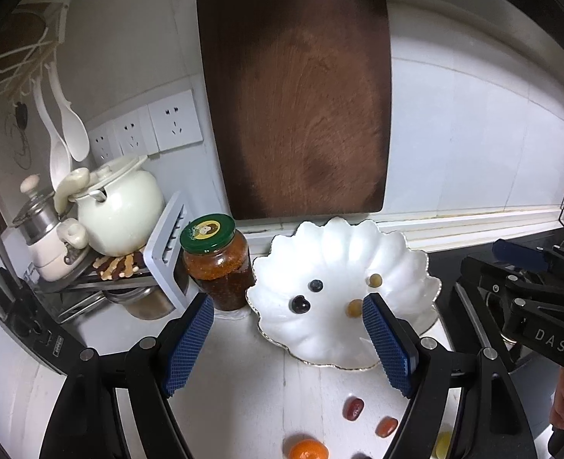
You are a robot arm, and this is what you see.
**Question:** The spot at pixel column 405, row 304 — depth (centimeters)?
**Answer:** 32.2 cm

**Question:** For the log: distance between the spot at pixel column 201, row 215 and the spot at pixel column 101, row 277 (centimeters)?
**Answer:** 23.0 cm

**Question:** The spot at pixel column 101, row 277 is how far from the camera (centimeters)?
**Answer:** 28.8 cm

